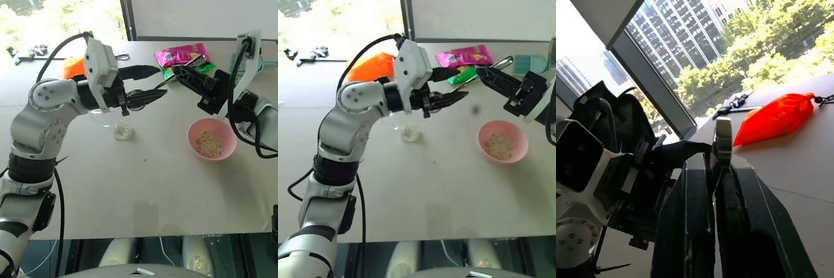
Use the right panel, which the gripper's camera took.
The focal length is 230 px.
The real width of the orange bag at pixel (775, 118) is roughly 8.2 centimeters.
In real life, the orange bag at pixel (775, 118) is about 17.9 centimeters long.
